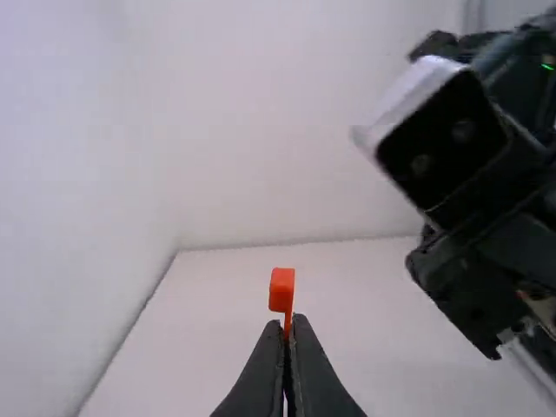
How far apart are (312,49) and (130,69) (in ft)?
1.401

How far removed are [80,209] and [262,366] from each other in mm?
607

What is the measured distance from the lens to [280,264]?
2.856 feet

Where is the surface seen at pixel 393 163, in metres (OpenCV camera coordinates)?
(0.038, -0.017, 0.120)

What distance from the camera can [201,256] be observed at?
0.942m

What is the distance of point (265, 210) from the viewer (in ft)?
3.098

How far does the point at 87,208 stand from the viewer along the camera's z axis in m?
0.586

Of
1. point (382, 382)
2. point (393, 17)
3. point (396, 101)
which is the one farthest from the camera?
point (393, 17)

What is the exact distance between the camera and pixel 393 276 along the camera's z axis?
0.784 metres

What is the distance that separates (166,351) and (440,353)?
47.3 centimetres

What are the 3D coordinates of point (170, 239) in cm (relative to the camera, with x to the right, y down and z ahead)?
(-31.7, 7.6, 93.6)

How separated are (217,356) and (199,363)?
32mm

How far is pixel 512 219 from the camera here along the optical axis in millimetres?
126

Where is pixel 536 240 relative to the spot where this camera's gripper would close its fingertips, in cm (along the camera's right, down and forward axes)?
(8.6, -2.5, 2.1)

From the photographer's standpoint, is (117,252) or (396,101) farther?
(117,252)

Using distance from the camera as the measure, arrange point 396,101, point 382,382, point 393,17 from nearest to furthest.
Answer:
1. point 396,101
2. point 382,382
3. point 393,17

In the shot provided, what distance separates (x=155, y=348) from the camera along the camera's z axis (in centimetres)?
61.1

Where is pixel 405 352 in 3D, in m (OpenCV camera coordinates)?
(0.201, 0.236, 0.566)

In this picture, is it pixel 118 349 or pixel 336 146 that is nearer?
pixel 118 349

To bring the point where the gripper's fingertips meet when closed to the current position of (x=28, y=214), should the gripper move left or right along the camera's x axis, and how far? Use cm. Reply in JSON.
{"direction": "left", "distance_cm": 35.3}

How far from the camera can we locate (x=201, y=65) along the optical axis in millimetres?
814

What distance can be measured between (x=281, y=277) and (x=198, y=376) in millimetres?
551

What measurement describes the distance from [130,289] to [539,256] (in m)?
0.735

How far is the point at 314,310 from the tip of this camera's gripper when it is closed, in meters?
0.616

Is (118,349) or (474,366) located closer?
(474,366)

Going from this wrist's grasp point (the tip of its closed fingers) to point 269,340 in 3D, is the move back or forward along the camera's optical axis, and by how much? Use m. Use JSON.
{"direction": "back", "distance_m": 0.018}

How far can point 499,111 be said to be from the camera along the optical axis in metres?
0.117
